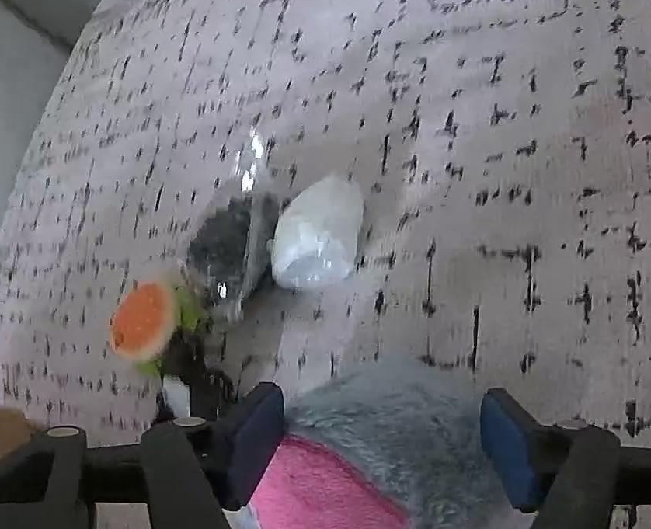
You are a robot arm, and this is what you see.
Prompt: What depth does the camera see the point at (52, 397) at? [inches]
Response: 14.6 inches

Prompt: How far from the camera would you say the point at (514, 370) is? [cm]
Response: 19.1 centimeters

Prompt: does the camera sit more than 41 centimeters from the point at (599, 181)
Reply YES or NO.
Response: NO

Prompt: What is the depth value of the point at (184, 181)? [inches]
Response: 14.2 inches

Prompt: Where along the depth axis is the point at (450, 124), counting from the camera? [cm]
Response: 24.7 centimeters

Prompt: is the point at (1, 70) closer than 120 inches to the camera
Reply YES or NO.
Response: YES

